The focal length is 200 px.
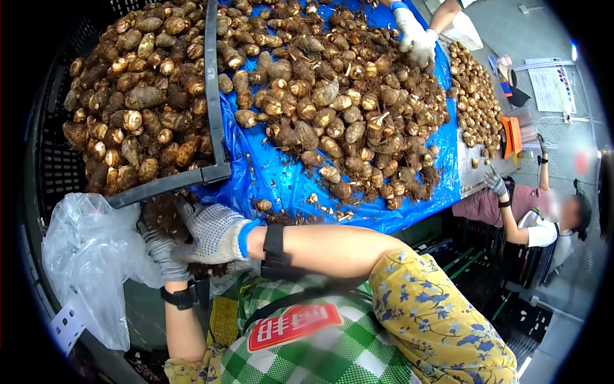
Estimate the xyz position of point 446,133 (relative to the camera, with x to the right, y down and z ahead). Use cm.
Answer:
(49.2, -22.7, 57.9)

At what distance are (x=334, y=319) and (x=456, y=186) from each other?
68.9 centimetres

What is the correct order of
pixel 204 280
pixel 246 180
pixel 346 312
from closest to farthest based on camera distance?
pixel 346 312 < pixel 204 280 < pixel 246 180

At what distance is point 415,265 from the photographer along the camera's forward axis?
195mm

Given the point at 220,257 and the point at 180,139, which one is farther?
the point at 180,139

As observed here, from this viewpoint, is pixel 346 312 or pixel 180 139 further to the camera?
pixel 180 139

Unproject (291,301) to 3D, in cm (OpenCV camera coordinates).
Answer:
(-4.0, 18.4, 30.2)

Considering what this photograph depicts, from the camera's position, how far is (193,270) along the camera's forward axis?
30.3cm

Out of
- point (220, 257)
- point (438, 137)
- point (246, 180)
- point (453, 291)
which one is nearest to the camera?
point (453, 291)

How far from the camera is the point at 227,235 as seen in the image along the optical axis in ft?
0.808

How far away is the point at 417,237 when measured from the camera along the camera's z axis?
1.640 m

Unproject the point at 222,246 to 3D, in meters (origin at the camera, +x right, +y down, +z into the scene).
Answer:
(-0.126, 0.070, 0.240)

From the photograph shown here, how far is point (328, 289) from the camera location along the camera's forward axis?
0.323 metres

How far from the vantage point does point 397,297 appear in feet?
0.574

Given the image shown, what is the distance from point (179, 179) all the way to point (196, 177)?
21 millimetres

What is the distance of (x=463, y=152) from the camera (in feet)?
2.064

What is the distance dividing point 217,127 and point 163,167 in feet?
0.750

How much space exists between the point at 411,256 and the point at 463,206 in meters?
1.077

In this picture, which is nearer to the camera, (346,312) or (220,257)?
(346,312)

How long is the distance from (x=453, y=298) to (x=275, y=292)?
0.292 m

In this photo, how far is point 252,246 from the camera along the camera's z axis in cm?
24.3

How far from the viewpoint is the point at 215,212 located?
0.266m

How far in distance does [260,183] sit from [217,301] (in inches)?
45.35
